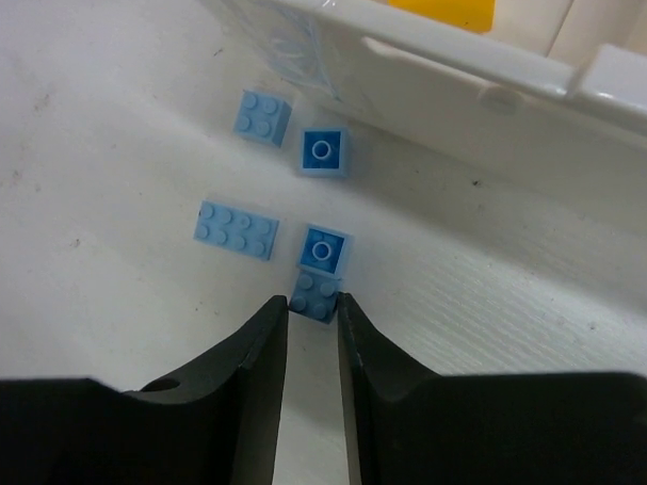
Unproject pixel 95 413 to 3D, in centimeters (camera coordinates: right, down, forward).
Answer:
(-2.0, 1.5, 3.7)

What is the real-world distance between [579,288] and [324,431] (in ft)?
0.333

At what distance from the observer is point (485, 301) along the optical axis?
14.2cm

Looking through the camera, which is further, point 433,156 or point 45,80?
point 45,80

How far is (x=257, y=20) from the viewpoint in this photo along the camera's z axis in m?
0.081

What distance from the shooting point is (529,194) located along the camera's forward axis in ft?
0.455

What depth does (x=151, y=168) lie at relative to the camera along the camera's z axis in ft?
0.563

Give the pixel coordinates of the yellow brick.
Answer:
(440, 3)

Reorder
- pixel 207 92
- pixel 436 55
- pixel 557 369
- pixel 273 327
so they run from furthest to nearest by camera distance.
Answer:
pixel 207 92 → pixel 557 369 → pixel 273 327 → pixel 436 55

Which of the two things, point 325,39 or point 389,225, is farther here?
point 389,225

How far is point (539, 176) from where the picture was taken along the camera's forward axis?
11.6cm

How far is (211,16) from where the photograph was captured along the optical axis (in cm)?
16.5

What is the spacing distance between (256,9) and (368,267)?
9.6cm

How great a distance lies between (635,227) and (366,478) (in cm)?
12.0

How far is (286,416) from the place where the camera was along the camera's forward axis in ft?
0.518

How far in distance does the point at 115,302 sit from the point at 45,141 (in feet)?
0.256

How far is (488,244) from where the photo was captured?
14.2cm

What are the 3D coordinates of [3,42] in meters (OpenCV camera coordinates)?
(-0.143, -0.090, 0.189)
